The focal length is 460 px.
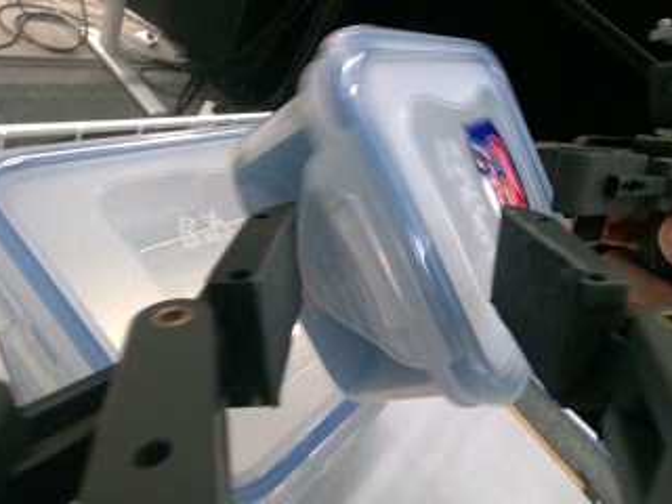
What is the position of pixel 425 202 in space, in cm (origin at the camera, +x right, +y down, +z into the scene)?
(2.3, -1.3, 11.5)

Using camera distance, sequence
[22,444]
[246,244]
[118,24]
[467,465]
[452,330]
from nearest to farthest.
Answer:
[22,444], [246,244], [452,330], [467,465], [118,24]

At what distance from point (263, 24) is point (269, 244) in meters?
1.733

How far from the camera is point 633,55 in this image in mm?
961

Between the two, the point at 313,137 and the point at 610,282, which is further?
the point at 313,137

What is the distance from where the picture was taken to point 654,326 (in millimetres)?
66

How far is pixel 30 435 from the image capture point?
66mm

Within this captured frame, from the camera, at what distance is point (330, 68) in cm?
10.9

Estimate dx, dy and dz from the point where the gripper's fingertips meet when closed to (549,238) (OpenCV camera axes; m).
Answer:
(0.023, -0.005, -0.026)

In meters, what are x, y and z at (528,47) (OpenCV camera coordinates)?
(0.471, -0.502, 1.081)

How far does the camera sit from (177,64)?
1.960 metres

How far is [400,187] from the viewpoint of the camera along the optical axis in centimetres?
10.8

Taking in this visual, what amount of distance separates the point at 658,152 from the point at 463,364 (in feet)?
0.588

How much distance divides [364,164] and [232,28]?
5.934 ft

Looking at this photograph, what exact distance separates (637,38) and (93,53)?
1802 mm

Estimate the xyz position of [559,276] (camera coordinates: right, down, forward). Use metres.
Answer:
(0.039, 0.004, 0.078)

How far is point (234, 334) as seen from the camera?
8.2cm

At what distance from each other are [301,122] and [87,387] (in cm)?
7.7

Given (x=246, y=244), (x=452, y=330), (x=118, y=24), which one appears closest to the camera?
(x=246, y=244)

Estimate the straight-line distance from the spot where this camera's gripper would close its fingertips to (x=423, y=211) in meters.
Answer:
0.013

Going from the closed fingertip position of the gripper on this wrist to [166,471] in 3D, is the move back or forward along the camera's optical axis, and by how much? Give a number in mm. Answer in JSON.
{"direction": "back", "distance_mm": 61}

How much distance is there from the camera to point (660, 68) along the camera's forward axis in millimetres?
221

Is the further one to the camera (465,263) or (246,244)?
(465,263)

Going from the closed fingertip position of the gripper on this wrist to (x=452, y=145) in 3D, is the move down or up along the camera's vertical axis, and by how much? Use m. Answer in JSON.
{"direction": "up", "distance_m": 0.035}

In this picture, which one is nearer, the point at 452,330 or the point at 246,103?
the point at 452,330

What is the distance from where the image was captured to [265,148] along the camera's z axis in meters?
0.136

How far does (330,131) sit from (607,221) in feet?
0.618
